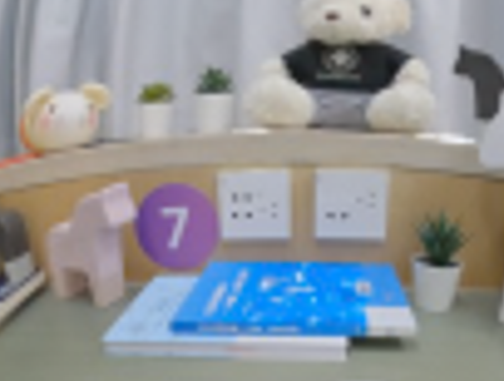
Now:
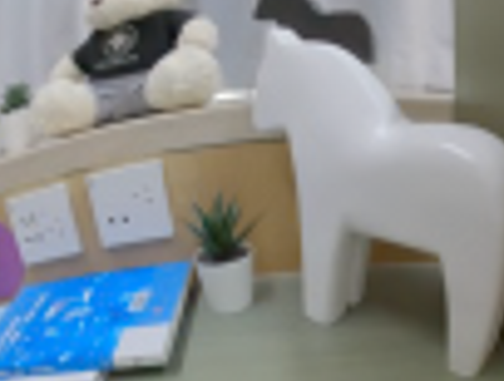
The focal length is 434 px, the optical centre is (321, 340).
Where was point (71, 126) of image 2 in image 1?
[288, 121]
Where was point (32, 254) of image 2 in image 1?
[234, 230]
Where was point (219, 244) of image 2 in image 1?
[443, 252]
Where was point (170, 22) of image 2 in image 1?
[388, 55]
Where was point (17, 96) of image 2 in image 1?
[217, 80]
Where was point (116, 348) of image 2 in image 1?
[367, 320]
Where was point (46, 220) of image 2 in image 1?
[262, 200]
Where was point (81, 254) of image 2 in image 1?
[288, 240]
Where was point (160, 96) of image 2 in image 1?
[389, 118]
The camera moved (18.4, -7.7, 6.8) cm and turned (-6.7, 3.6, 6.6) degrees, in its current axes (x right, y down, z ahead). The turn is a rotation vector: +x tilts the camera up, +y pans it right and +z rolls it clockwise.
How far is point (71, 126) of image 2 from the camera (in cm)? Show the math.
In image 1: (288, 121)
Lens distortion: too large to triangulate
Depth by eye: about 39.2 cm
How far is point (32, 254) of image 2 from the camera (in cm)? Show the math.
In image 1: (234, 230)
Lens distortion: too large to triangulate
Depth by eye: about 41.9 cm
